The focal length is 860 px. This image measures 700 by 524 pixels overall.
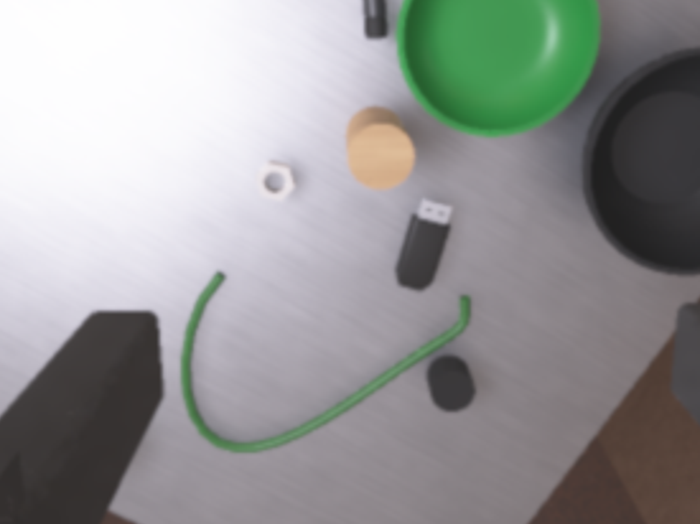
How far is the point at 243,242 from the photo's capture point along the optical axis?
1.354 ft

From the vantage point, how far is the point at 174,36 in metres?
0.381

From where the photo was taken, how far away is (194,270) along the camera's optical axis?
417 mm

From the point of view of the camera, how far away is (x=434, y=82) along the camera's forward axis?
381mm

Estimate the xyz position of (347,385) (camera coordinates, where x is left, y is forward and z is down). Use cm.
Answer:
(0.2, 43.8, 6.3)

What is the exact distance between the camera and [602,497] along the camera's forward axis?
1.294 m

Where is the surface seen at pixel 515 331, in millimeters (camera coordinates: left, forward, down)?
(-82, 431, 35)

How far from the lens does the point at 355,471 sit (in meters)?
0.455

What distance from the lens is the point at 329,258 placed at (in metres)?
0.416

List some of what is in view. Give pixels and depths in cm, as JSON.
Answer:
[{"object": "cylinder", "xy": [378, 148], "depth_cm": 35.0}, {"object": "nut", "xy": [276, 192], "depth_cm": 39.8}, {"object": "bowl", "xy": [497, 31], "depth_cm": 37.9}, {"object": "plug", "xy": [423, 245], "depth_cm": 40.5}]

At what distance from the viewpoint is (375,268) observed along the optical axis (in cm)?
41.8
